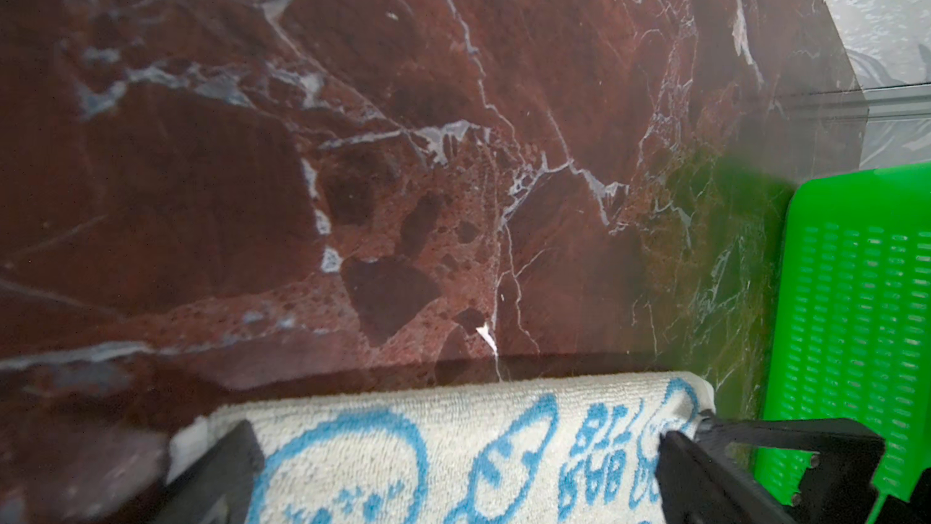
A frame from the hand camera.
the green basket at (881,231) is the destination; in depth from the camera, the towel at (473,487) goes farther
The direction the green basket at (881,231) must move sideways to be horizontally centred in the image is left.
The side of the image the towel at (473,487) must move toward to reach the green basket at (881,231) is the right.
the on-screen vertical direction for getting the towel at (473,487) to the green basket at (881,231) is up
